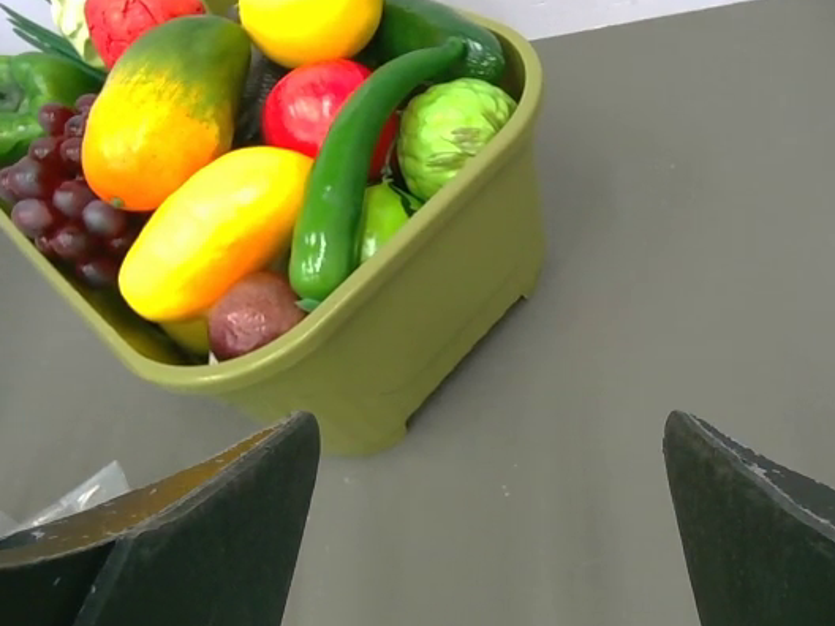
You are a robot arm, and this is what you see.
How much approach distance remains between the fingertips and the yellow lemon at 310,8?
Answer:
Approximately 26.5 cm.
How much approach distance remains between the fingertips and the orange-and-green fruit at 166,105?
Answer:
Approximately 20.2 cm.
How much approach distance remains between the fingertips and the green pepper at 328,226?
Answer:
Approximately 14.6 cm.
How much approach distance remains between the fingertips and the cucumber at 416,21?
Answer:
Approximately 28.8 cm.
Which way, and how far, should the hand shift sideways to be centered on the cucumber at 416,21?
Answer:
Best guess: 4.7 cm left.
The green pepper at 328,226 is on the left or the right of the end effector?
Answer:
I'd say left.
